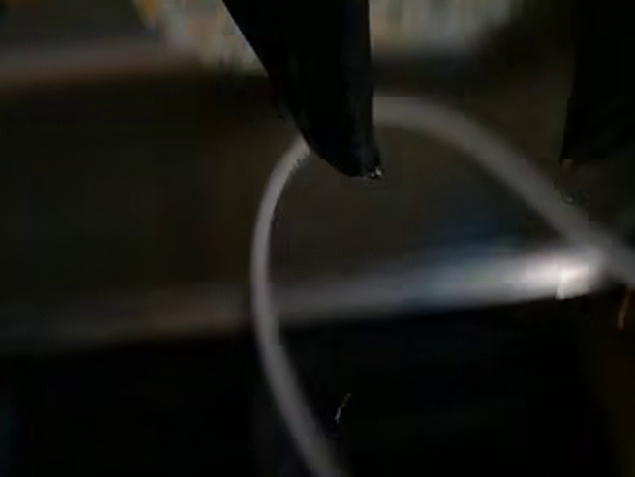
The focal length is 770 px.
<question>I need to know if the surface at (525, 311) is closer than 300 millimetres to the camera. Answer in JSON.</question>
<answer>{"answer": false}</answer>
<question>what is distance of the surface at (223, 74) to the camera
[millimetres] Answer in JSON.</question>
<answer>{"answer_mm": 506}</answer>
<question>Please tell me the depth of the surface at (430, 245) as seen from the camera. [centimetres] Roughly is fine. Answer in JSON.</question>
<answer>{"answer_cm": 50}</answer>
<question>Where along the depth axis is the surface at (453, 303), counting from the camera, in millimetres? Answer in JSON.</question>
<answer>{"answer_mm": 498}</answer>
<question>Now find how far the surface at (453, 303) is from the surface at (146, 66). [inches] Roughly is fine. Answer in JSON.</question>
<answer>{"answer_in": 10}</answer>
